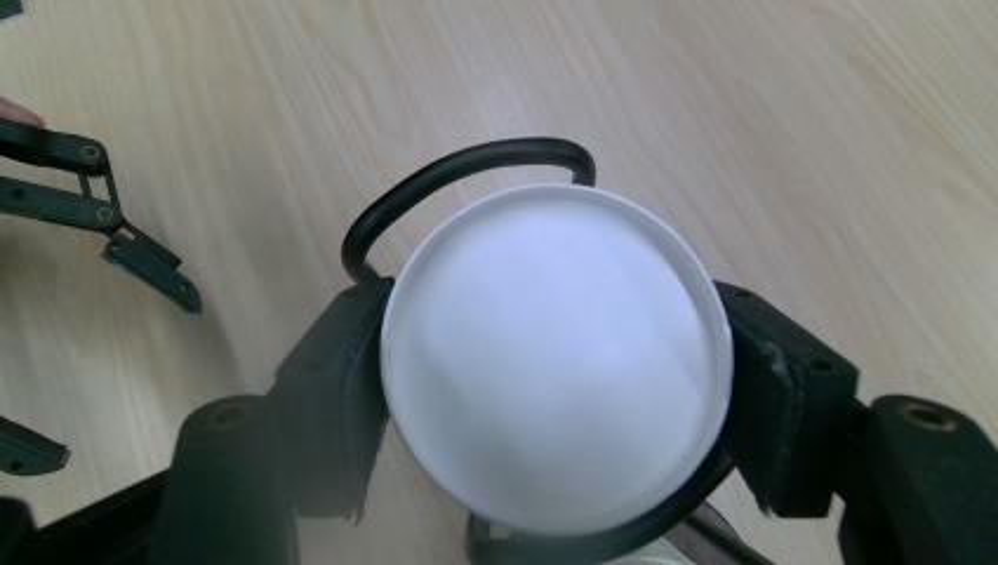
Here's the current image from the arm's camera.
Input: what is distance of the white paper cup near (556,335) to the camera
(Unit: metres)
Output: Close to 0.080 m.
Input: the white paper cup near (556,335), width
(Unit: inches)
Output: It's about 2.1 in across.
